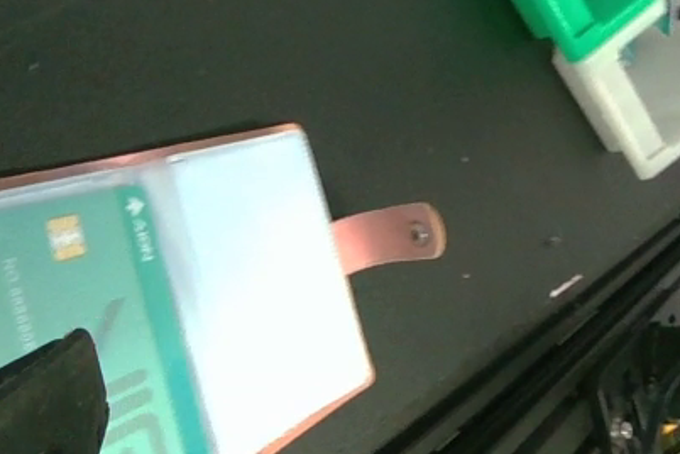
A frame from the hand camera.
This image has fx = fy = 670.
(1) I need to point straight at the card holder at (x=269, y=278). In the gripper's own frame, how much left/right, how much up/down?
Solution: 0.046 m left; 0.061 m down.
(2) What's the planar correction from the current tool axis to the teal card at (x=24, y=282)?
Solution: 0.093 m left; 0.027 m down.
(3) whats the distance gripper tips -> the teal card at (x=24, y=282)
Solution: Approx. 0.112 m.
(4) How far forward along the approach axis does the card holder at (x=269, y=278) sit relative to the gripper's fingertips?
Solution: Approx. 0.104 m.
